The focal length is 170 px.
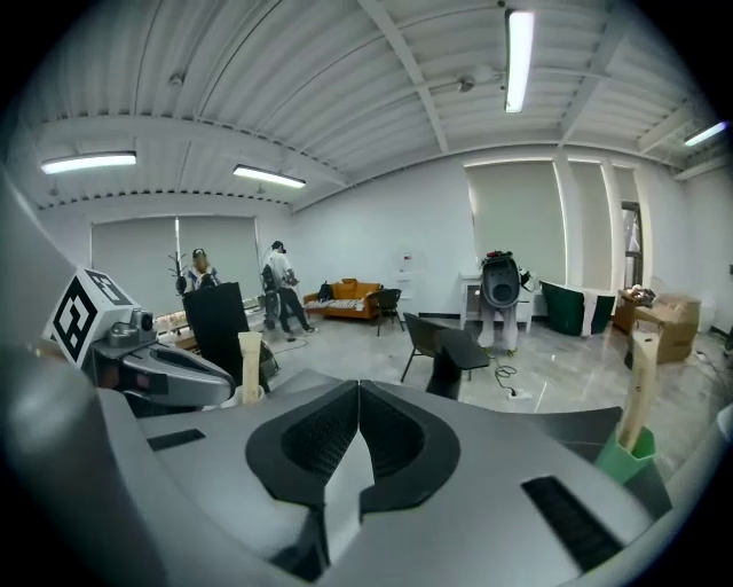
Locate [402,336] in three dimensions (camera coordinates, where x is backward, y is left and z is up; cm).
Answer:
(-240.4, -56.1, -58.6)

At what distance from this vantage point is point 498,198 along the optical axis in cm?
209.5

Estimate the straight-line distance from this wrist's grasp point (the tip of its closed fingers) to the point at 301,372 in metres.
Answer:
0.471

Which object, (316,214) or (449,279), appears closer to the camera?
(449,279)

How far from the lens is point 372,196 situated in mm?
3059

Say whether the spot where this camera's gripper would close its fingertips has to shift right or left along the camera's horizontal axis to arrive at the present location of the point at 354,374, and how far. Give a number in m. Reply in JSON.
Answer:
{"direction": "left", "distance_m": 0.081}

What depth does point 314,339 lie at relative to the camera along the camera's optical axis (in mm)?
2616

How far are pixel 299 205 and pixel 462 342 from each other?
15.302 feet

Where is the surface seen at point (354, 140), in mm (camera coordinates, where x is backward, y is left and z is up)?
(-2027, 126, 2250)

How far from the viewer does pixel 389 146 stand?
87.36 inches

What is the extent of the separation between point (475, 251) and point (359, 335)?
2.296 meters

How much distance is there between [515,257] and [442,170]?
6.021ft

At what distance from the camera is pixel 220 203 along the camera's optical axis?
2.727 meters

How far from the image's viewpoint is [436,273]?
2.783 m

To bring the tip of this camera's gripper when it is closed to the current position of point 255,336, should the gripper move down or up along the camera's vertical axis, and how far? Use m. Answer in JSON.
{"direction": "down", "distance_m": 0.028}

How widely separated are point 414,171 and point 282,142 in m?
2.149

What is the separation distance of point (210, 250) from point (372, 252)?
333.5 cm

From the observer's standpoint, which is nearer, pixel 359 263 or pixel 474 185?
pixel 474 185

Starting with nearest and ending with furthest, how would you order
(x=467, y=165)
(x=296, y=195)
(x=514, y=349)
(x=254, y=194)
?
(x=514, y=349) < (x=467, y=165) < (x=254, y=194) < (x=296, y=195)

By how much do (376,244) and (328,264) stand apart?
126.7 centimetres

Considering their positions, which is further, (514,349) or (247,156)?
(247,156)

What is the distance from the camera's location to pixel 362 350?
84.64 inches

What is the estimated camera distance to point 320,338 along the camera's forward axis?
2.646 metres

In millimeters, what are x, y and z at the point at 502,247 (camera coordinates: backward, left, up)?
(-2233, -2167, 754)

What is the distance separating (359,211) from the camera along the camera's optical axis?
3.260 m

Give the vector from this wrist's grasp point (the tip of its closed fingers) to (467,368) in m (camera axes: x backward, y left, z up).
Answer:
(-0.052, -0.117, -0.024)

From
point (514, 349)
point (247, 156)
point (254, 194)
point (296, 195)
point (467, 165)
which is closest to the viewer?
point (514, 349)
